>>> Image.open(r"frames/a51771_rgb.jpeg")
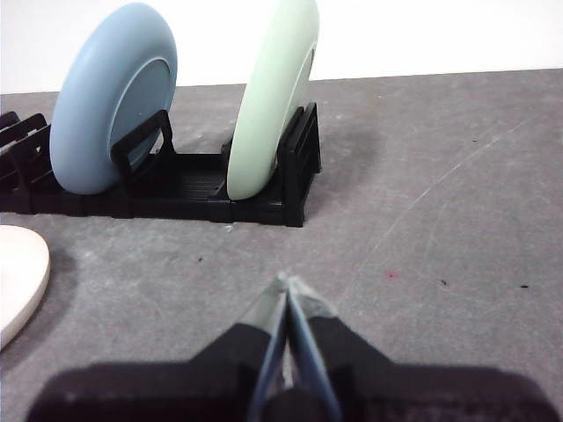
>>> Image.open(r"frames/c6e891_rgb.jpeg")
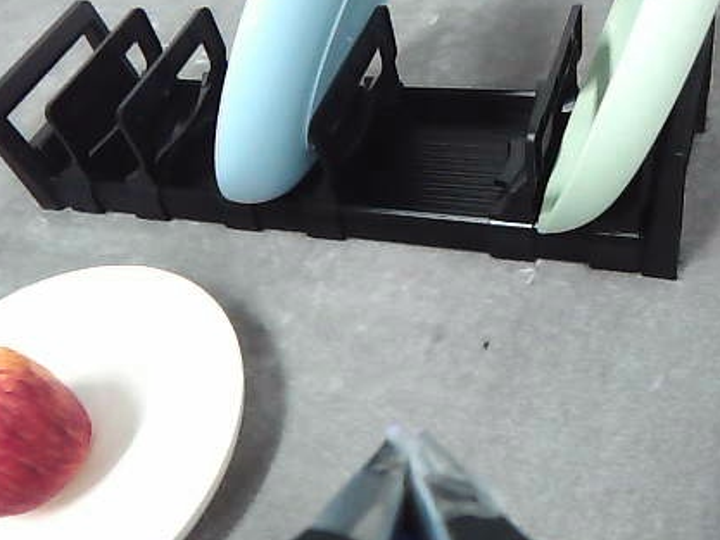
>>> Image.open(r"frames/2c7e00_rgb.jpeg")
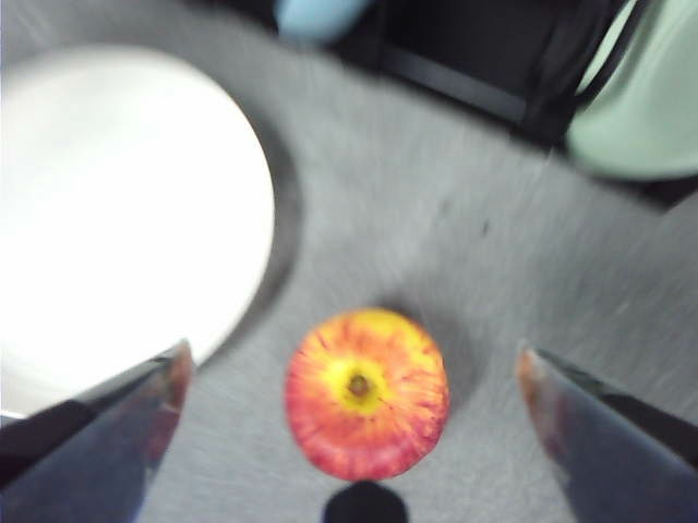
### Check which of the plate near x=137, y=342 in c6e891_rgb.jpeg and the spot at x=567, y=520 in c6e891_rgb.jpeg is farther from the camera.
plate near x=137, y=342 in c6e891_rgb.jpeg

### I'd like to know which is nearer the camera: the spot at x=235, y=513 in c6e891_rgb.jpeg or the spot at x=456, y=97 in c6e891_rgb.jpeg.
spot at x=235, y=513 in c6e891_rgb.jpeg

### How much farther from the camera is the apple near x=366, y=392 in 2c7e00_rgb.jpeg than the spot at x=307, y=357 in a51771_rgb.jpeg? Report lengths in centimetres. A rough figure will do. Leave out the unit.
10

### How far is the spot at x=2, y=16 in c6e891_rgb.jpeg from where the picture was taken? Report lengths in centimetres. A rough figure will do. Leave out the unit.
74

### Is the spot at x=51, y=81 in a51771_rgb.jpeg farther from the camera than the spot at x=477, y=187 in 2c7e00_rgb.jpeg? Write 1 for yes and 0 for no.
1

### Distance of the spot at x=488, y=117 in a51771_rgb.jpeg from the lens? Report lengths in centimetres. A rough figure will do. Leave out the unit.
52

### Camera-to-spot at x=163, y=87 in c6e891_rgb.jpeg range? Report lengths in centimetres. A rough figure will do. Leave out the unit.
47

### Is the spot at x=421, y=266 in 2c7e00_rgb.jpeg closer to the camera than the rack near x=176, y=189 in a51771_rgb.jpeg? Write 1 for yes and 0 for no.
1

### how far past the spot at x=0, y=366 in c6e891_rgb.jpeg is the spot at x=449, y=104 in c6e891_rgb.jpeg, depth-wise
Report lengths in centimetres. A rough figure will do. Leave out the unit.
13

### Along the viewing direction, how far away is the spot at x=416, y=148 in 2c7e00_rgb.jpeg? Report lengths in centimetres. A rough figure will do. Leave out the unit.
29

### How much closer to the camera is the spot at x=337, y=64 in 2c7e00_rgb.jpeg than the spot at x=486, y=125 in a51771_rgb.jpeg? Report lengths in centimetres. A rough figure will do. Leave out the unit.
21

